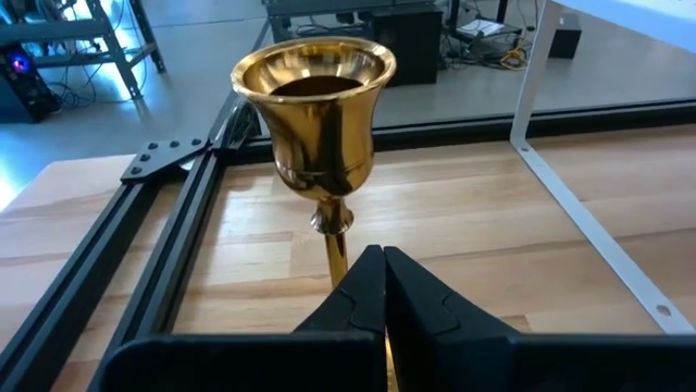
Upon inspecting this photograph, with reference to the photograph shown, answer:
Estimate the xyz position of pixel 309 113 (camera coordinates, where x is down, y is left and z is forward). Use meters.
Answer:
(-0.015, 0.007, 0.062)

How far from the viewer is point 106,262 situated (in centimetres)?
22.9

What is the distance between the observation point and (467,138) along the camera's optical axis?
341 millimetres

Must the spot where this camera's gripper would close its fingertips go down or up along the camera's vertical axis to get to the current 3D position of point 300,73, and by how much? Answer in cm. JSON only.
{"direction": "up", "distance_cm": 4.6}

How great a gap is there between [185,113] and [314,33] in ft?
3.83

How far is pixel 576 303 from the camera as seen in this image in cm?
20.4

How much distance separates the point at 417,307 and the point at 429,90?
101.57 inches

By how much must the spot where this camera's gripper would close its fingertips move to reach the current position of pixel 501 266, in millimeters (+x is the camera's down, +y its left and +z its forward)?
(24, -88, 119)

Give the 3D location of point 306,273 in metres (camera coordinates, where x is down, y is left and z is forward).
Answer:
(0.049, 0.030, 0.234)

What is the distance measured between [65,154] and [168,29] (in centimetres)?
236.3

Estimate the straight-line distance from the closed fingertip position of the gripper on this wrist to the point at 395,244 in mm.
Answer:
141

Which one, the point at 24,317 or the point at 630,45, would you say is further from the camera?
the point at 630,45

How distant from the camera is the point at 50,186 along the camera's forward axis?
0.32 meters

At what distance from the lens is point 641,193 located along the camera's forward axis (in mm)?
274

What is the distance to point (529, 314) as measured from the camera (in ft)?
0.66

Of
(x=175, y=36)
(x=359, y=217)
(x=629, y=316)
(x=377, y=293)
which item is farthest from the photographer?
(x=175, y=36)

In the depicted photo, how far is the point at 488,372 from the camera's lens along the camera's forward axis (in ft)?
0.14

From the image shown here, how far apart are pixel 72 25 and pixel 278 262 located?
10.155ft

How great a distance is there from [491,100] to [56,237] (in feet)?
7.97

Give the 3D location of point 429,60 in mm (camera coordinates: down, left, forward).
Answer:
(-969, -542, 2443)

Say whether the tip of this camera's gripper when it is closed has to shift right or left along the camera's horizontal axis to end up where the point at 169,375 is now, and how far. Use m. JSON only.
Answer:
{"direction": "left", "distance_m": 0.029}

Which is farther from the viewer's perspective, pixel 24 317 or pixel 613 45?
pixel 613 45

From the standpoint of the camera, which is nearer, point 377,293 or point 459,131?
point 377,293

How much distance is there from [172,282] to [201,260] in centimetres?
3.8

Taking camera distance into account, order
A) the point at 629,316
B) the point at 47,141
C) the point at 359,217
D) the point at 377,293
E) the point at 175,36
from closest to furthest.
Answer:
the point at 377,293, the point at 629,316, the point at 359,217, the point at 47,141, the point at 175,36

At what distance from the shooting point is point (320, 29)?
2773 mm

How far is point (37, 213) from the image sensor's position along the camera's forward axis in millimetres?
291
